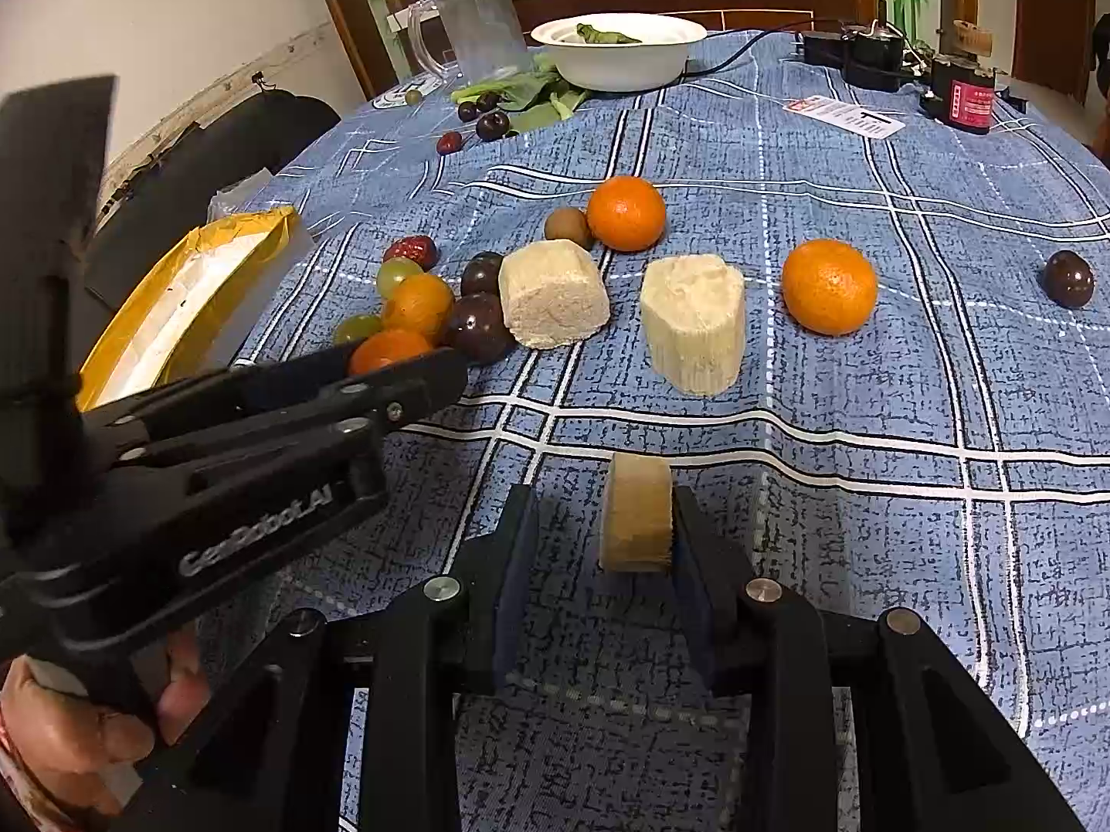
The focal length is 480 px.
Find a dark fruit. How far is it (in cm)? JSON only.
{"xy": [476, 328], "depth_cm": 16.9}
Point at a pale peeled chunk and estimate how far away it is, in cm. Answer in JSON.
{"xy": [690, 300], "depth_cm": 13.7}
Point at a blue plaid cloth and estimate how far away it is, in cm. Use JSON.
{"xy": [996, 461], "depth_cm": 11.0}
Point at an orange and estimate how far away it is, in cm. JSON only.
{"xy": [828, 276], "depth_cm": 14.1}
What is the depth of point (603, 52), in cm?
30.3
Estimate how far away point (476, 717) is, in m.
0.098
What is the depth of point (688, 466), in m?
0.135
